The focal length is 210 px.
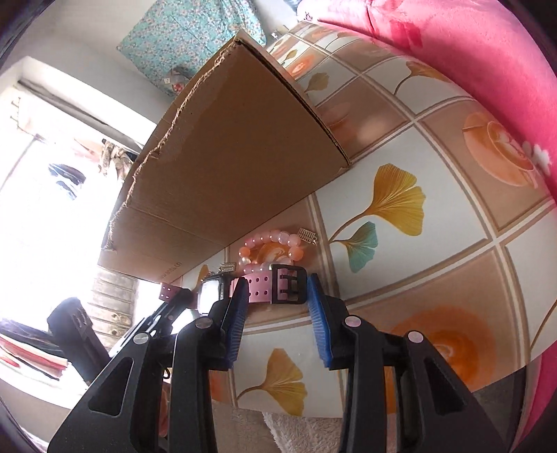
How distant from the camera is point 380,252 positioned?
0.110 m

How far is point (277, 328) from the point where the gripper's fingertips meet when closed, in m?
0.031

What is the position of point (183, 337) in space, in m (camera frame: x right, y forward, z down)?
(-0.034, 0.066, 0.039)

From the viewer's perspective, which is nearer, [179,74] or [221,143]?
[221,143]

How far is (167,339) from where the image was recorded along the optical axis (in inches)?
2.75

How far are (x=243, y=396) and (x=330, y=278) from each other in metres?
0.115

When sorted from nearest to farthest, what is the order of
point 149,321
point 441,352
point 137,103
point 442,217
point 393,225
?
1. point 441,352
2. point 442,217
3. point 393,225
4. point 149,321
5. point 137,103

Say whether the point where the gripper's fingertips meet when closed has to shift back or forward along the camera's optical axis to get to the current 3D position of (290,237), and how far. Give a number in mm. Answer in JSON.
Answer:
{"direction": "forward", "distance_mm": 22}

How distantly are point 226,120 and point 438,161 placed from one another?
0.125 meters

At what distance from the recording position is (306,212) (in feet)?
0.519

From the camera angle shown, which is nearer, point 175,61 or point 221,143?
point 221,143

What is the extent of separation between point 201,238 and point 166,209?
0.051 m

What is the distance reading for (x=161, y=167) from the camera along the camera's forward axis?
0.115 metres

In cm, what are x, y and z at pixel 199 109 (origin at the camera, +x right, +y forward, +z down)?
(-3.9, 9.2, -6.2)

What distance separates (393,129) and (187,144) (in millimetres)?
137

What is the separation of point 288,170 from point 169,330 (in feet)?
0.605

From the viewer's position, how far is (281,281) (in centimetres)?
12.2

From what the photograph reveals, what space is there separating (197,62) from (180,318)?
220.7 centimetres

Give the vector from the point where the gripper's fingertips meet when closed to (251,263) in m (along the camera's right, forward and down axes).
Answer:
(-0.022, 0.044, -0.010)

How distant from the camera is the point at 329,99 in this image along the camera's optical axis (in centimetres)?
18.7

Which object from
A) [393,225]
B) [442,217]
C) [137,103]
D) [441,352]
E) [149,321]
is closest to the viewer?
[441,352]

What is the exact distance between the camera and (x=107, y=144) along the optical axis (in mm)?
1539

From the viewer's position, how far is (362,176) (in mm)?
134

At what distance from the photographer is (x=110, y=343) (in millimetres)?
1537

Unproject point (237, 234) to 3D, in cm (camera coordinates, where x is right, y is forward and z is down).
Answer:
(-3.5, 19.4, 0.3)

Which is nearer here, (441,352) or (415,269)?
(441,352)

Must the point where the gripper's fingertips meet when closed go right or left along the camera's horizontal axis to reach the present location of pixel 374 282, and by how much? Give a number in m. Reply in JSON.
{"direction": "right", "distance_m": 0.053}
